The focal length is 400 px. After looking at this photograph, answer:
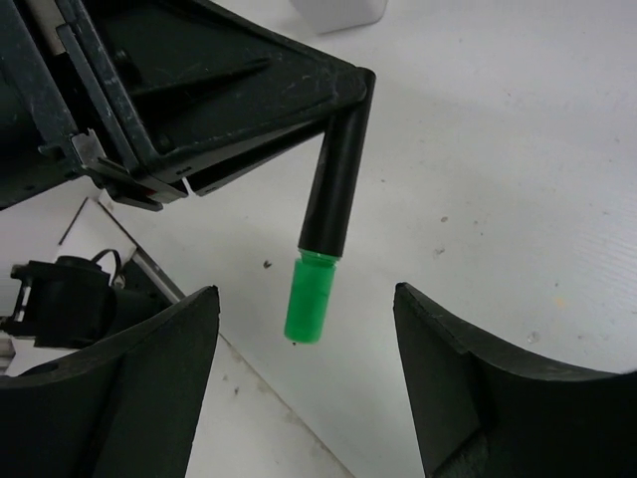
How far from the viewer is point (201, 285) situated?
0.446 m

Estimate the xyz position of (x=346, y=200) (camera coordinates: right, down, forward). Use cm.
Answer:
(1.0, -1.5, 14.9)

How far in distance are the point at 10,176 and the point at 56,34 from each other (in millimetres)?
50

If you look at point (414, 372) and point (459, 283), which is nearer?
point (414, 372)

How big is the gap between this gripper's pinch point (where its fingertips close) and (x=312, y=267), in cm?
1.0

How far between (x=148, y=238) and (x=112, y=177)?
1.438 feet

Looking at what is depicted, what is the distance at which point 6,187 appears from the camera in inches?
5.32

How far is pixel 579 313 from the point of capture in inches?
9.84

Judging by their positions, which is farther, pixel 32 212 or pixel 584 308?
pixel 32 212

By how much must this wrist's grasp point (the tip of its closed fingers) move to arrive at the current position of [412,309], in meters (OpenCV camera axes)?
(0.033, 0.001, -0.031)

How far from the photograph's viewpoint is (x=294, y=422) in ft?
1.093

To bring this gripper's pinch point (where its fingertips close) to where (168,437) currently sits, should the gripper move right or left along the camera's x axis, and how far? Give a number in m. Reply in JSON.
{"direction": "left", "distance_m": 0.033}

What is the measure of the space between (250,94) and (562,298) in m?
0.238

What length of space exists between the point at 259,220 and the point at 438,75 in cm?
22.8

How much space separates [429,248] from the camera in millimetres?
316

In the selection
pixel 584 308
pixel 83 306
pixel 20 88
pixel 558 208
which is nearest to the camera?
pixel 20 88

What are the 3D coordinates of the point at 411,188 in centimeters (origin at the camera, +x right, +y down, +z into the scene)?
(7.9, -4.6, 34.0)

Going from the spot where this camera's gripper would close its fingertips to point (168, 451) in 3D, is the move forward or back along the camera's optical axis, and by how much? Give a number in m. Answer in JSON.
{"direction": "back", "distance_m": 0.051}

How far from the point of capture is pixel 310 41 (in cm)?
46.5

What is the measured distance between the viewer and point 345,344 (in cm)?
33.1

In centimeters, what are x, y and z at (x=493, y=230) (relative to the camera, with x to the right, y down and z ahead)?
(12.9, -0.8, 29.4)

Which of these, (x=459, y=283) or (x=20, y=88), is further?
(x=459, y=283)

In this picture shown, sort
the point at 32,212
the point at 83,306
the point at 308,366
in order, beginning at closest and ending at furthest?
the point at 308,366, the point at 83,306, the point at 32,212

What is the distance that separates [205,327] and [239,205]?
33.4 centimetres

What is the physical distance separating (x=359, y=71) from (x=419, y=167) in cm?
21.0

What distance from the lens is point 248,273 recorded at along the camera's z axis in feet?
1.355

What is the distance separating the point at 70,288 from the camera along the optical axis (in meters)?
0.363
